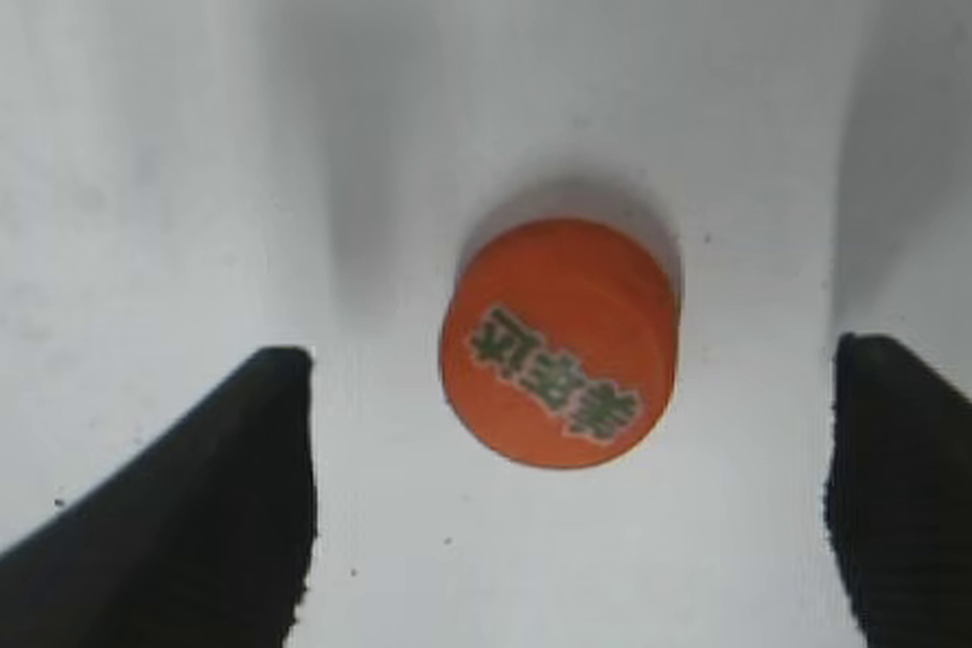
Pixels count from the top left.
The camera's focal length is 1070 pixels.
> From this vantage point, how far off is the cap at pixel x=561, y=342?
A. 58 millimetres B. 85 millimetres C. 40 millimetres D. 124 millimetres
D
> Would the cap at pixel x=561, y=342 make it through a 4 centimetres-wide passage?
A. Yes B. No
A
